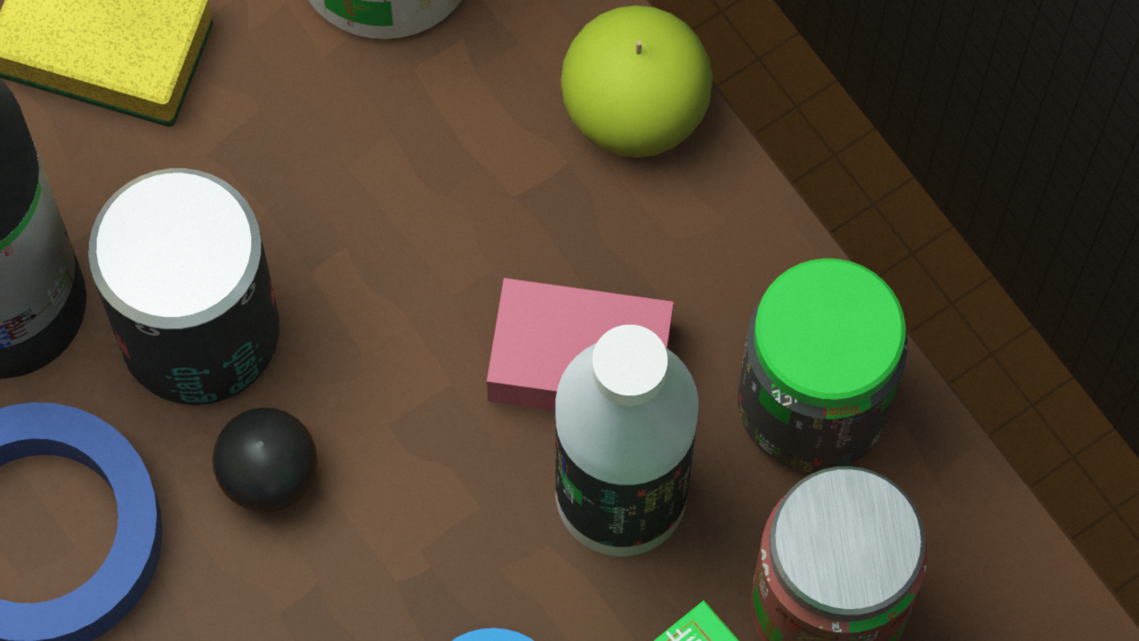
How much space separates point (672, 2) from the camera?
2.51 meters

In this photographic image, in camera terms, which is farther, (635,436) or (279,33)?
(279,33)

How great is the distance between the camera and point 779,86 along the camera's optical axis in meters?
2.49

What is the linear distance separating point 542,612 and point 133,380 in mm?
216

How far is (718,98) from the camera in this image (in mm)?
1560

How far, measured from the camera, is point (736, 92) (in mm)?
2487

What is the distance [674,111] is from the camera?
1502mm

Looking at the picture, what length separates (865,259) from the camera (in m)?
2.44

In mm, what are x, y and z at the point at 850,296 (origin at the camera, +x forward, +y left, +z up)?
(1417, -120, 10)

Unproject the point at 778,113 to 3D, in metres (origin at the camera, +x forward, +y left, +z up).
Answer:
(2.481, -0.156, 0.155)

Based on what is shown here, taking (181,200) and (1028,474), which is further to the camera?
(1028,474)

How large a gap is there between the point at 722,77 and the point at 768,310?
1.09 metres

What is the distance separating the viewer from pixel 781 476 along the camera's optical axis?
1.50 metres

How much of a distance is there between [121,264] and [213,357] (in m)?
0.06

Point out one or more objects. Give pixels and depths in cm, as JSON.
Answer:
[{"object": "ball", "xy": [264, 459], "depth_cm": 145.0}]

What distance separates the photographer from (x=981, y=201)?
7.763 feet

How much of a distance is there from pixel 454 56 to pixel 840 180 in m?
0.93

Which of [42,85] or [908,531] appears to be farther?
[42,85]
